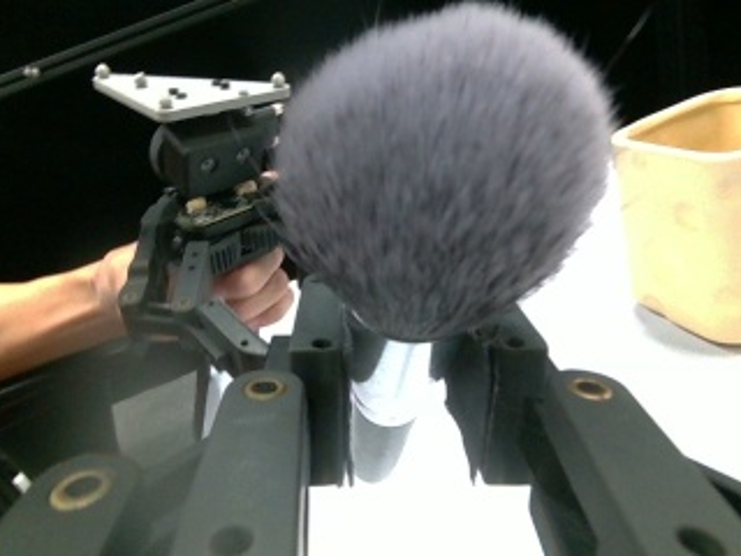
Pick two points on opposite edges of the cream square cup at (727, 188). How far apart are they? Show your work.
Actual span ≈ 13.9 cm
Opposite edges: (727, 89), (727, 341)
Apparent span = 341 - 89 = 252 px
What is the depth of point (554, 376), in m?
0.074
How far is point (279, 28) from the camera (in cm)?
84.4
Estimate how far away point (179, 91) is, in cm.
22.2
